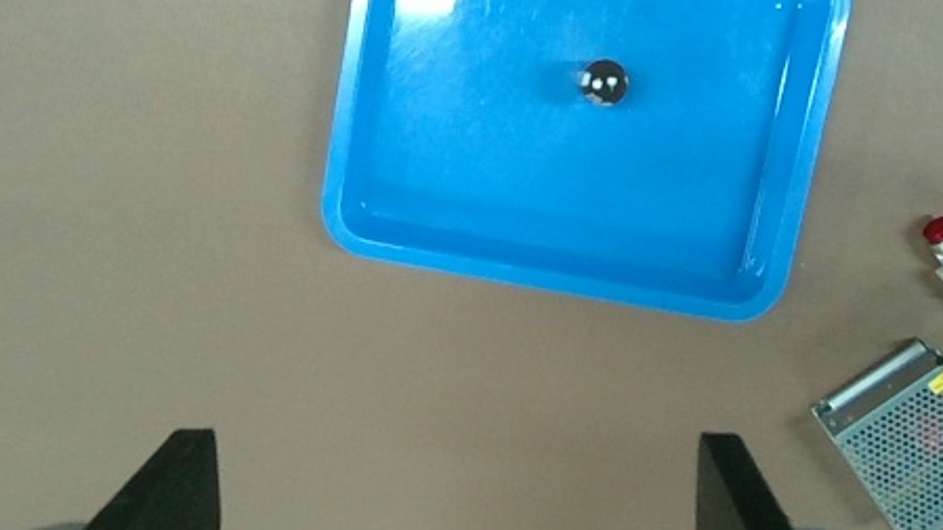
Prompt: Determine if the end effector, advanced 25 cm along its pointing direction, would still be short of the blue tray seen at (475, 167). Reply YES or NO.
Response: YES

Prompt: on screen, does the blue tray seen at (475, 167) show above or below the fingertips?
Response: above

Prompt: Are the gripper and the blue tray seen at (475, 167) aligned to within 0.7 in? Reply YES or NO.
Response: NO

